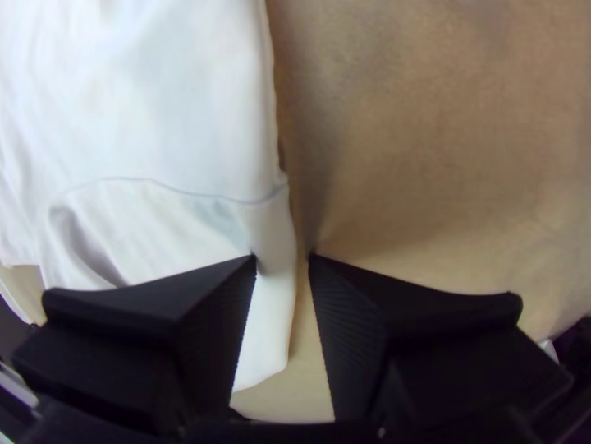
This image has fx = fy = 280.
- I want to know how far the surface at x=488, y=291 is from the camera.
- That's 11.0 centimetres.
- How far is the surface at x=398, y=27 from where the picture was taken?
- I'd say 6.5 centimetres.
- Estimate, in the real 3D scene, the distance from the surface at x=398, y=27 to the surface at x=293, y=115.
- Somewhere around 4.5 centimetres.
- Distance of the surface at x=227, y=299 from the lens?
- Estimated at 7.4 centimetres.
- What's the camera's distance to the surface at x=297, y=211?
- Roughly 10.6 centimetres.
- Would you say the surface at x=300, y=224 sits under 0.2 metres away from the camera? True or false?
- True.
